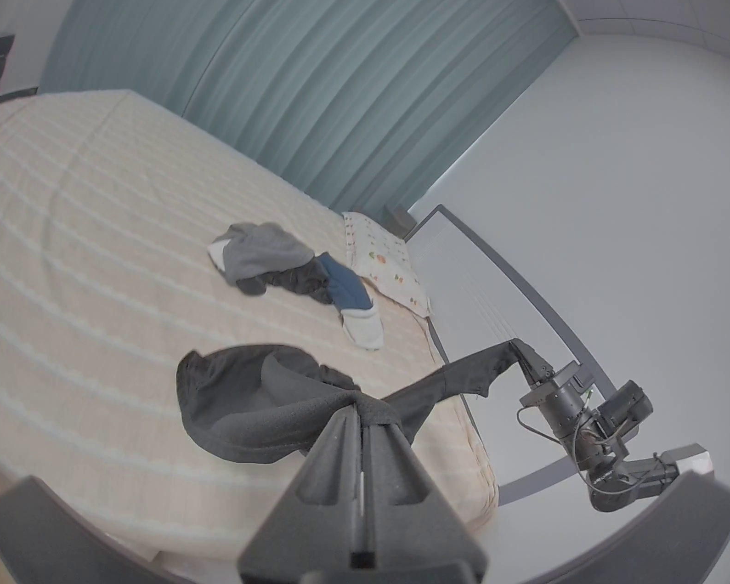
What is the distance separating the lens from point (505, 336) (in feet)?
2.491

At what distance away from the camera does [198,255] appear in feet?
1.502

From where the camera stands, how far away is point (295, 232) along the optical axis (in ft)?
2.778

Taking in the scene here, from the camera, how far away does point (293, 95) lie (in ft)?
3.721

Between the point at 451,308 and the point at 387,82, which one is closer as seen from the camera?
the point at 451,308

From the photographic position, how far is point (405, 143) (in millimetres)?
1455

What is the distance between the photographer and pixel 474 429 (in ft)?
2.252

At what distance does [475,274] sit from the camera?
98.9 cm

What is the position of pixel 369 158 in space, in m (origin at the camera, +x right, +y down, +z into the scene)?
(0.034, -0.912, 1.493)

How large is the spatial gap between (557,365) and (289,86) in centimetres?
183.7

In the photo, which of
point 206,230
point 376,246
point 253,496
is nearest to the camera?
point 253,496

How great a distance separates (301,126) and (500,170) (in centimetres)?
121.9

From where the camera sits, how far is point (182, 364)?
0.292 m

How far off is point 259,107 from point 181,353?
4.961 feet

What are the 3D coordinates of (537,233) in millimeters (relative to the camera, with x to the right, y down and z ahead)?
(704, -235, 827)

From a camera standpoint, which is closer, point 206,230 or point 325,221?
point 206,230

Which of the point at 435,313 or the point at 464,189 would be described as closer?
the point at 435,313

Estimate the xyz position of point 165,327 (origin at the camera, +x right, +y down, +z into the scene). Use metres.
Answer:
(-0.326, 0.059, 0.314)

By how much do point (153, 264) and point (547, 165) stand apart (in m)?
1.515

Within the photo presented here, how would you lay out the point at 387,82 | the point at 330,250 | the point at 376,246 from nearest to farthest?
the point at 330,250
the point at 376,246
the point at 387,82

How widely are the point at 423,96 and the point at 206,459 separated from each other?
1.892 m

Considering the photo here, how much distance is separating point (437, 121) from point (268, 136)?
3.683ft

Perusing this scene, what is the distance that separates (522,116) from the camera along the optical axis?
45.74 inches
